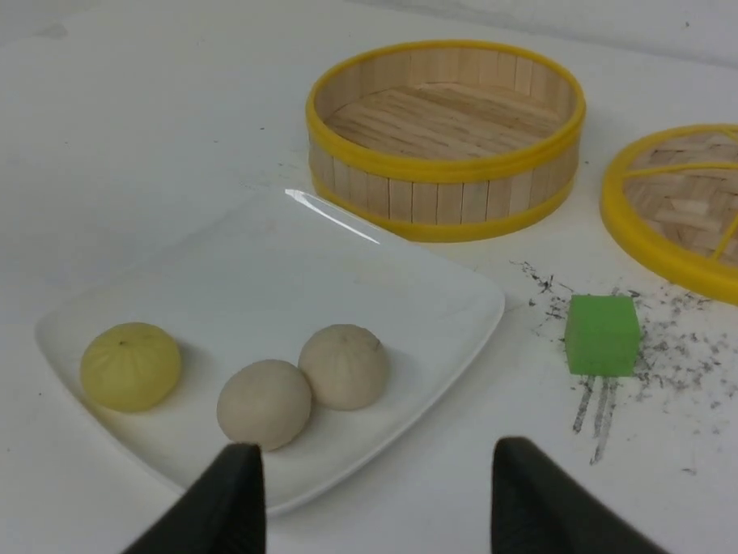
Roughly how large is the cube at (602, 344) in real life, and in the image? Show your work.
True size ~ 4.8 cm
Edge pixels: (602, 296), (602, 376)
Size in the image = 376 - 296 = 80 px
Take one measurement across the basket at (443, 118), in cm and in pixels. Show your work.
True size ~ 20.2 cm
Edge pixels: (310, 140), (578, 140)
Size in the image = 578 - 310 = 268 px
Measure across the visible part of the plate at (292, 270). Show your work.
True size ~ 23.7 cm
Edge pixels: (120, 444), (426, 250)
Size in the image = sqrt((426 - 120)**2 + (444 - 250)**2) = 362 px
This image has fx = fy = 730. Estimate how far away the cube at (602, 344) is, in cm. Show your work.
Depth = focal length * true size / size in the image = 730 * 4.8 / 80 = 43.8 cm
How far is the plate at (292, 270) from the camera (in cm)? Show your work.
Depth = focal length * true size / size in the image = 730 * 23.7 / 362 = 47.8 cm
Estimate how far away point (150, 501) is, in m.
0.389
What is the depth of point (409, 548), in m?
0.360
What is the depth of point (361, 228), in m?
0.539
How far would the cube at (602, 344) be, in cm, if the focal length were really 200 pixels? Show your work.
Depth = focal length * true size / size in the image = 200 * 4.8 / 80 = 12.0 cm
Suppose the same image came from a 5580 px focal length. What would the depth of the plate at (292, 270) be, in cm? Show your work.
Depth = focal length * true size / size in the image = 5580 * 23.7 / 362 = 365.3 cm
